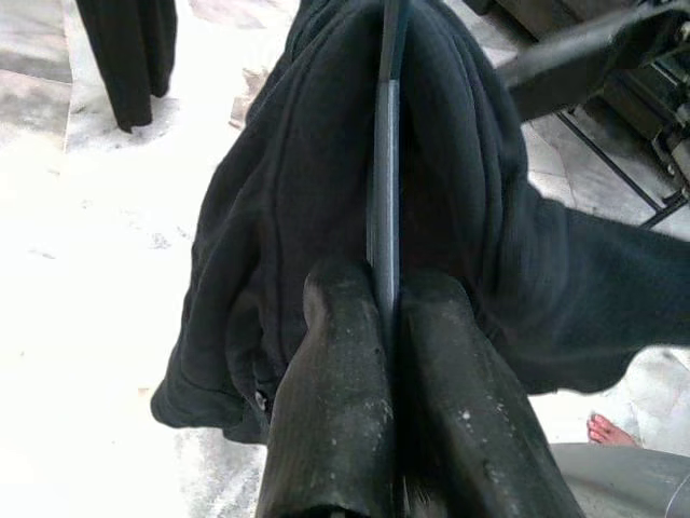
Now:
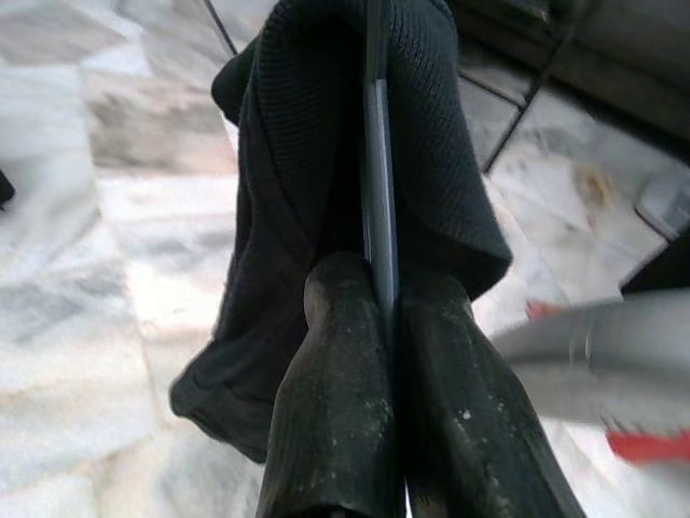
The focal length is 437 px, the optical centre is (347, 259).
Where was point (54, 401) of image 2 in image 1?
[116, 321]
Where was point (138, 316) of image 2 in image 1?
hidden
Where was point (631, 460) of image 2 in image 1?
out of view
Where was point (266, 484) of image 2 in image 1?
on the gripper
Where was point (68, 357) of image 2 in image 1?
[142, 286]
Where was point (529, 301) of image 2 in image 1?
[595, 416]
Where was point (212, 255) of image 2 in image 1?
hidden
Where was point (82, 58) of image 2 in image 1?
[254, 29]
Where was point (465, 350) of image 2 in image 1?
on the gripper
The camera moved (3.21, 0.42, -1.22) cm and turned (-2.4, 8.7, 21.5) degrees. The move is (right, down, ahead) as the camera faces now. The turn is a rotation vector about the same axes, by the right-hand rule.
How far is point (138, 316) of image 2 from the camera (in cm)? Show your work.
Same point in image 1: hidden, so can't triangulate
Depth ≈ 80.7 cm
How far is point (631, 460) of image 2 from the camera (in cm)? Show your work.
Same point in image 1: out of view, so can't triangulate
Depth ≈ 86.3 cm
